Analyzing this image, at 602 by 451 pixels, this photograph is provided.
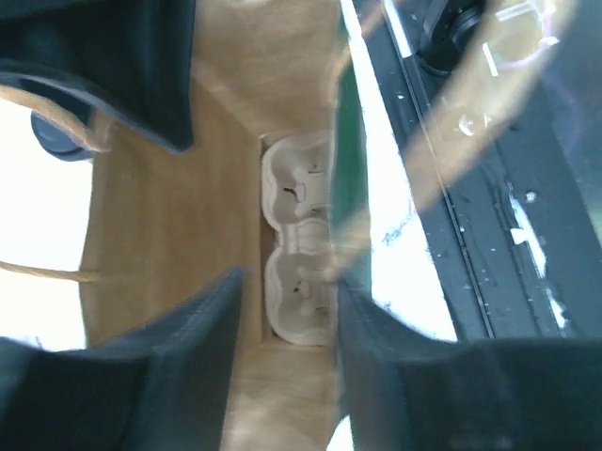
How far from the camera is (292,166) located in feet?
1.408

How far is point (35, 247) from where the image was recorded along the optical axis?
48.0 cm

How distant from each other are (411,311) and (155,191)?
28.5cm

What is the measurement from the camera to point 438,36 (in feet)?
1.035

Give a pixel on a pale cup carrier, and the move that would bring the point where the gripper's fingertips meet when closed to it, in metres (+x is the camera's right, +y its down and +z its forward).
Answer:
(299, 235), offset (0.002, -0.013, 0.270)

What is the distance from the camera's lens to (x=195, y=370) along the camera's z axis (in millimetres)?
69

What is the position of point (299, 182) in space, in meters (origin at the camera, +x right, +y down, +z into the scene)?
(-0.005, -0.054, 0.426)

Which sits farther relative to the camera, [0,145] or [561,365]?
[0,145]

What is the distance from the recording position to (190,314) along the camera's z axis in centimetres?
9.5

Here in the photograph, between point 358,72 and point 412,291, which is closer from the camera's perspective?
point 412,291

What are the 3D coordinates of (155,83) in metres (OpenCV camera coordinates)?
(-0.061, -0.061, 0.151)

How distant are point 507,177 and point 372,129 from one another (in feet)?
0.498

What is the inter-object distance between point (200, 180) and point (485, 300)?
30.5cm

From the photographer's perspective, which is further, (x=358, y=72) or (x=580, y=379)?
(x=358, y=72)

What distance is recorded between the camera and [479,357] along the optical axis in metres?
0.032

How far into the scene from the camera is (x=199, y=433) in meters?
0.074

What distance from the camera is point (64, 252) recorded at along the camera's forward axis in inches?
18.54

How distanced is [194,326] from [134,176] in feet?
0.461
